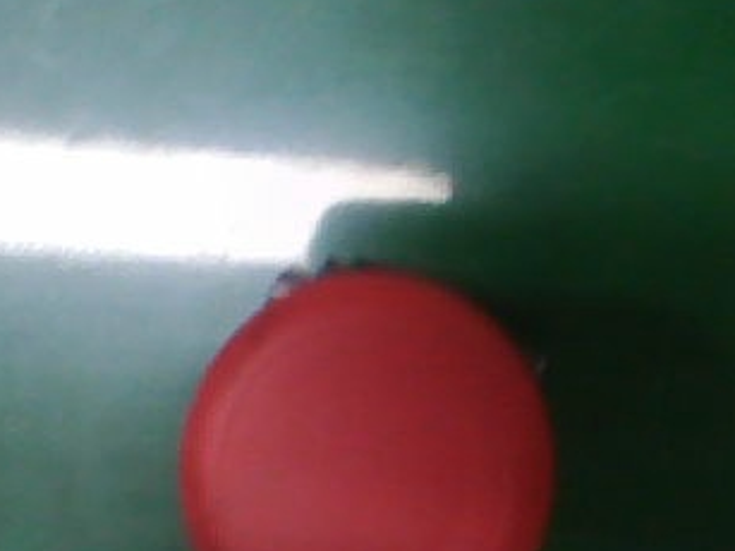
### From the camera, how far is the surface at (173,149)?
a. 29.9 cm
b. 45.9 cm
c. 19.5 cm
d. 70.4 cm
c.

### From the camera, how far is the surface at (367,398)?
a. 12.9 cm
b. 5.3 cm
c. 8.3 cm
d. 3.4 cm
a.

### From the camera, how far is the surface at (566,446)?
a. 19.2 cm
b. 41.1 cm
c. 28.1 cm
a.

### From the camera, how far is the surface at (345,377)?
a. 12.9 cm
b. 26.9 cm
a.

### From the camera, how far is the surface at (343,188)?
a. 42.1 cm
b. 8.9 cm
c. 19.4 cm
c.

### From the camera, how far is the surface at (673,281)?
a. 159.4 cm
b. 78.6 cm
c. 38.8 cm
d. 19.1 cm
d.

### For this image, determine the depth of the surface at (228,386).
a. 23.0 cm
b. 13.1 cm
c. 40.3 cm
b.

